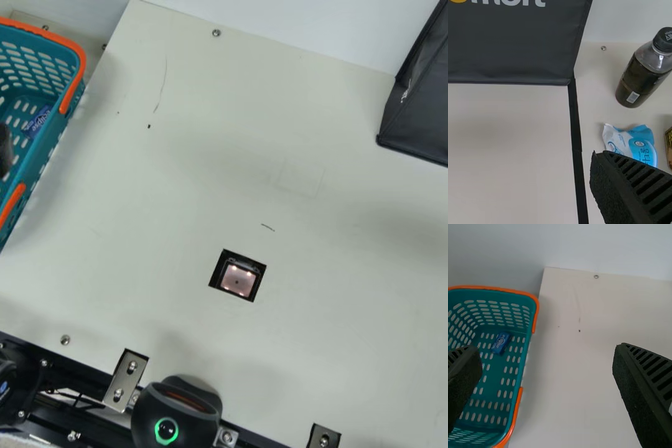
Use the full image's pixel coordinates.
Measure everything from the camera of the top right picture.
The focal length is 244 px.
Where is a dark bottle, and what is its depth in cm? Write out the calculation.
Position in the image: (646, 69)
Edge pixels: (634, 52), (663, 80)
Apparent span = √((663 − 634)² + (80 − 52)²) = 40 px
Real span ≈ 7.4 cm
Depth = focal length × real span / apparent span = 244 × 7.4 / 40 = 45.1 cm
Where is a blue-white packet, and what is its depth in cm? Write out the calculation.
Position in the image: (631, 143)
Edge pixels: (603, 129), (655, 147)
Apparent span = √((655 − 603)² + (147 − 129)²) = 55 px
Real span ≈ 9.6 cm
Depth = focal length × real span / apparent span = 244 × 9.6 / 55 = 42.6 cm
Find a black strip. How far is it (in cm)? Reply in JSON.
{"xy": [579, 179], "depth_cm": 45.5}
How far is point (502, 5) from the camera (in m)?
0.37
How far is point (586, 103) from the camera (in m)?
0.53
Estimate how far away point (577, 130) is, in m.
0.50
